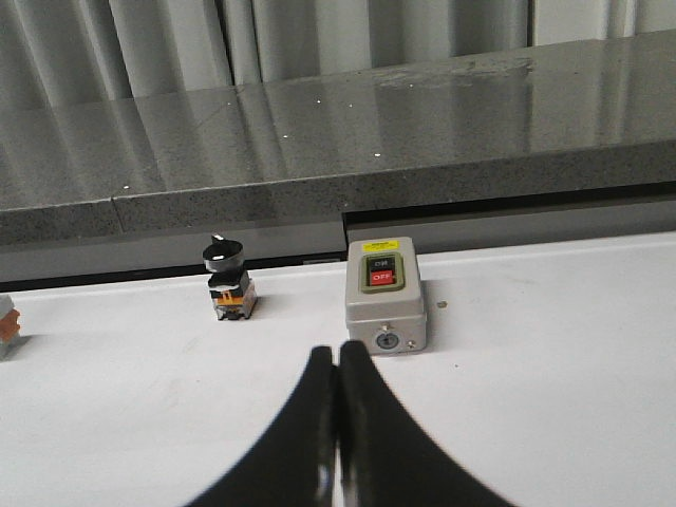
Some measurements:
What's the camera depth reading for point column 575, row 23? A rough figure will do. Use a full sentence.
From where the picture was taken, point column 575, row 23 is about 0.95 m away.
How far away does point column 184, row 351 sit from the point where this was shot? A rough figure will do. Use a full sentence.
Point column 184, row 351 is at a depth of 0.43 m.
What's the z-distance of point column 227, row 67 from the camera? A rough figure will do. Use a full sentence.
Point column 227, row 67 has a depth from the camera of 1.02 m.
